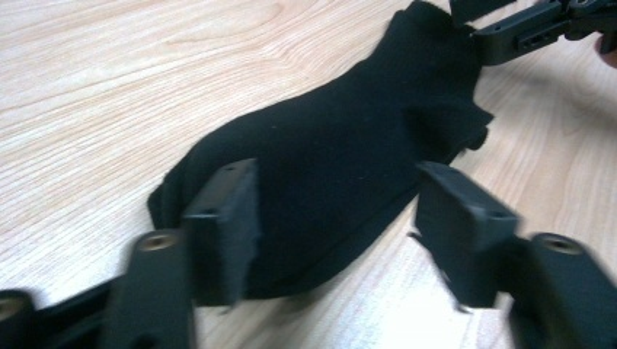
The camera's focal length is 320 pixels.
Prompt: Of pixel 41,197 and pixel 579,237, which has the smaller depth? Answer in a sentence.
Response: In the comparison between pixel 41,197 and pixel 579,237, the closer to the camera is pixel 41,197.

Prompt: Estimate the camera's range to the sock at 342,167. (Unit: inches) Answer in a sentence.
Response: The sock at 342,167 is at a depth of 6.2 inches.

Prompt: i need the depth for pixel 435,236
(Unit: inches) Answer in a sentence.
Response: Pixel 435,236 is at a depth of 3.5 inches.

